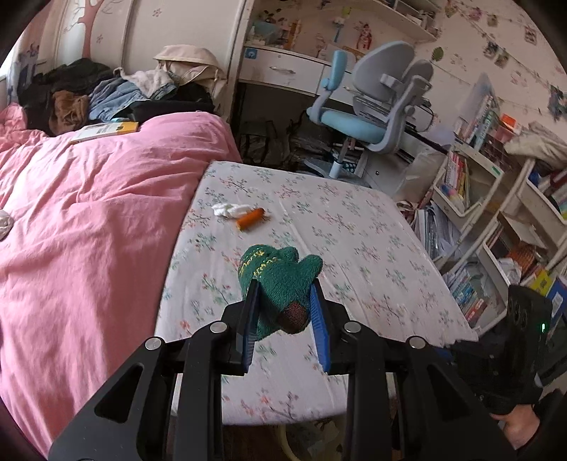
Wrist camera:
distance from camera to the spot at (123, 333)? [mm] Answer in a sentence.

In camera coordinates, the spot at (123, 333) has a depth of 165mm.

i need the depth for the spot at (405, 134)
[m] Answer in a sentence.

From where the picture was taken, the spot at (405, 134) is about 0.981m away.

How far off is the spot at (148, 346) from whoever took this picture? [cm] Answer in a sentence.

In this image, the depth of the spot at (148, 346) is roughly 6.0cm.

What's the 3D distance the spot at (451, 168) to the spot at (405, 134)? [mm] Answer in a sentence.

Taking depth into account, the spot at (451, 168) and the spot at (405, 134) are 351mm apart.

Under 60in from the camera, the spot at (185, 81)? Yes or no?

yes

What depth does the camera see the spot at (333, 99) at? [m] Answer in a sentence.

From the lens, the spot at (333, 99) is about 1.001m away.

